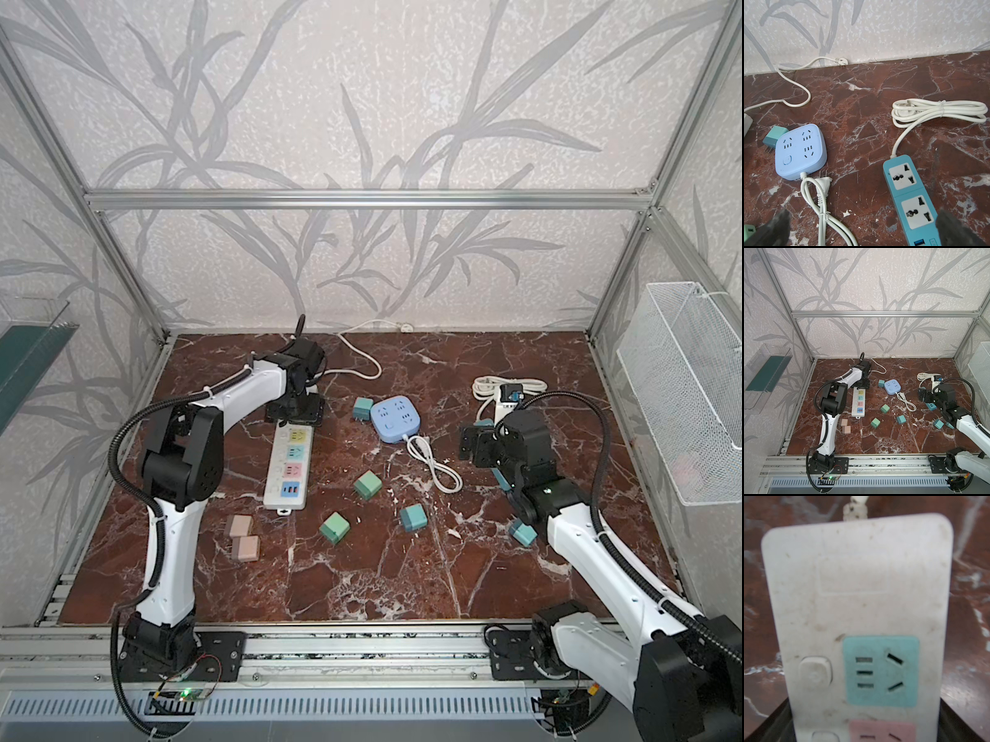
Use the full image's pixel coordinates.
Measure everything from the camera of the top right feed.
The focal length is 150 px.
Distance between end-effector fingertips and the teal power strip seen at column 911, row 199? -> 14.8 centimetres
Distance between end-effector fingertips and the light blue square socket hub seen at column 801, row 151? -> 23.3 centimetres
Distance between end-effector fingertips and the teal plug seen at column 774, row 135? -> 31.4 centimetres
